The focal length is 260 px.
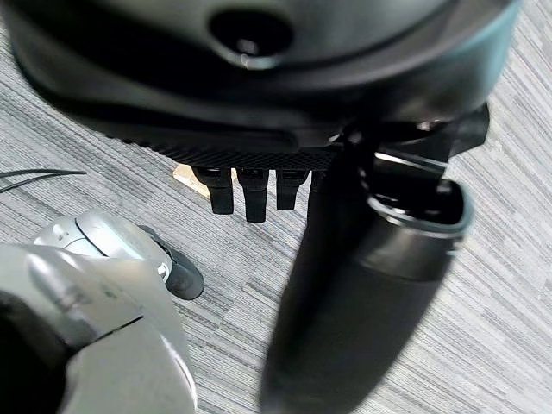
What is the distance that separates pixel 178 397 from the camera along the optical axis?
0.392 feet

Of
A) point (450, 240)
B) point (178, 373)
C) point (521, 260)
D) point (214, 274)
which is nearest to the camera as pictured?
point (450, 240)

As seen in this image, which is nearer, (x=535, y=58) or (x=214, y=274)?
(x=214, y=274)

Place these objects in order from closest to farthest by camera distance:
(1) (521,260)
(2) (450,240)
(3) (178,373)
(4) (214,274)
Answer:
(2) (450,240), (3) (178,373), (4) (214,274), (1) (521,260)

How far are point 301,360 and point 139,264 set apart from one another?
0.173 m

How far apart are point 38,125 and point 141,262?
1.660 ft

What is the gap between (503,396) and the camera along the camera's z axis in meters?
0.771

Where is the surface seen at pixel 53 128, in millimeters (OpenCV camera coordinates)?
(-455, -170, 503)

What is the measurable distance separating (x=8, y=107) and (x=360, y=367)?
734 millimetres

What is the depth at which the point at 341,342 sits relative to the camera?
67 mm

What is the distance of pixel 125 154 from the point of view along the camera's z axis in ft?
1.730

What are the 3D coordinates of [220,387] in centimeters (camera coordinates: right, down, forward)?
(-15.0, 37.6, 57.7)

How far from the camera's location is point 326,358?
0.070 meters

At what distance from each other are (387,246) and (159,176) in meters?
0.572

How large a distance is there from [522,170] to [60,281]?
3.498 feet

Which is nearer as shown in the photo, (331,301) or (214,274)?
(331,301)

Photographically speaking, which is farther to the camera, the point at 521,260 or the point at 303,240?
the point at 521,260

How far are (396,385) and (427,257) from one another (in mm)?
817

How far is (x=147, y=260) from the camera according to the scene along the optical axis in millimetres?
257

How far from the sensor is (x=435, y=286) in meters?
0.063

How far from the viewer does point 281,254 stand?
0.607 m

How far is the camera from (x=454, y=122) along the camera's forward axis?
0.060 m

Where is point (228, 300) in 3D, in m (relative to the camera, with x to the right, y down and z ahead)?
(-0.131, 0.185, 0.577)
